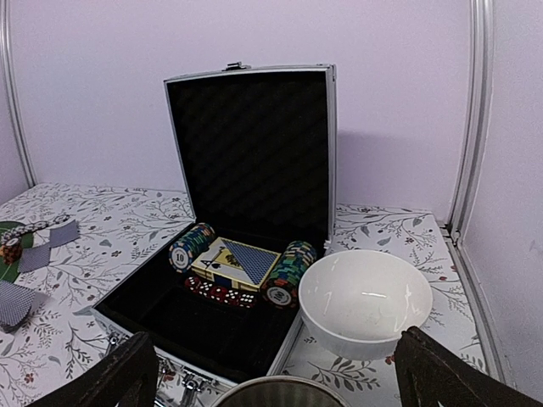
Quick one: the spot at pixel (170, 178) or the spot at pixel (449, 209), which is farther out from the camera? the spot at pixel (170, 178)
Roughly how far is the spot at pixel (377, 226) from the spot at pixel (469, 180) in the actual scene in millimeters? 183 mm
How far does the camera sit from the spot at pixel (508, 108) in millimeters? 291 mm
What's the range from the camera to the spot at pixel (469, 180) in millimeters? 405 mm
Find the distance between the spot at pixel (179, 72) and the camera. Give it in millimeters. 488 mm
